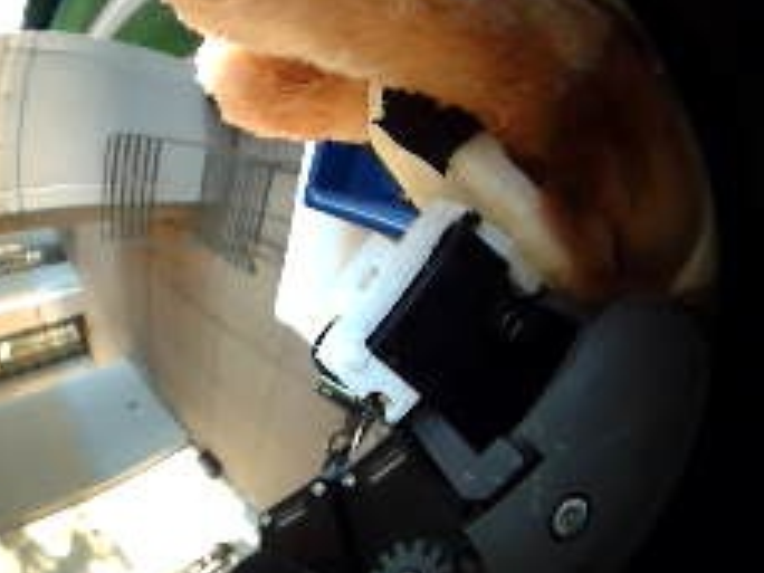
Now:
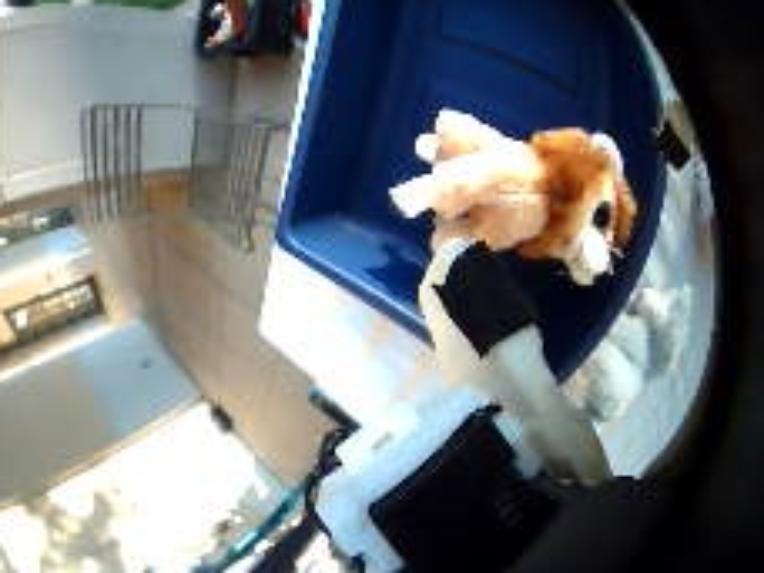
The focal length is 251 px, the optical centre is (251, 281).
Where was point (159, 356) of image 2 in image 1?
[145, 398]
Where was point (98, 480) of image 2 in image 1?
[76, 521]
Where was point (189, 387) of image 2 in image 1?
[176, 430]
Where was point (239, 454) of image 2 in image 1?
[228, 500]
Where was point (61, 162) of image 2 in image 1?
[82, 182]
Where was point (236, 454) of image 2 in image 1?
[225, 499]
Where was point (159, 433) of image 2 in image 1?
[143, 477]
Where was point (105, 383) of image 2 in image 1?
[88, 422]
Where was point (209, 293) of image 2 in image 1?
[204, 330]
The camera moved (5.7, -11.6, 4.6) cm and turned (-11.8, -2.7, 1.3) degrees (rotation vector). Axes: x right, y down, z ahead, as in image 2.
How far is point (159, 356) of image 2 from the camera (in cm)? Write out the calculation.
Same point in image 1: (145, 398)
Lens distortion: too large to triangulate
Estimated depth ≈ 367.3 cm
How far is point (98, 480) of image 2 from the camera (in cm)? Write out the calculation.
Same point in image 1: (76, 521)
Lens distortion: too large to triangulate
Estimated depth ≈ 205.2 cm
